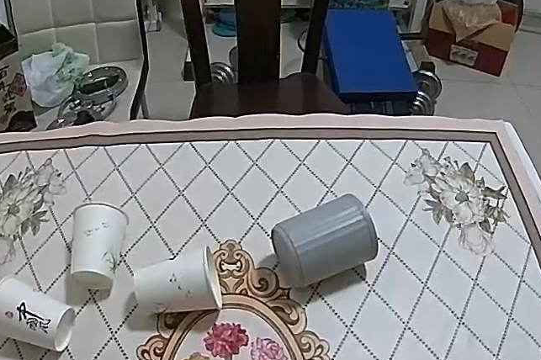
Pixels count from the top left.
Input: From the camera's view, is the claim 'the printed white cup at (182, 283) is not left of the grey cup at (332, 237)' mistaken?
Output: yes
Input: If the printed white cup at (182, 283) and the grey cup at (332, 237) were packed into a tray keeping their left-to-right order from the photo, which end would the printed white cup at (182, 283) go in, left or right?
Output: left
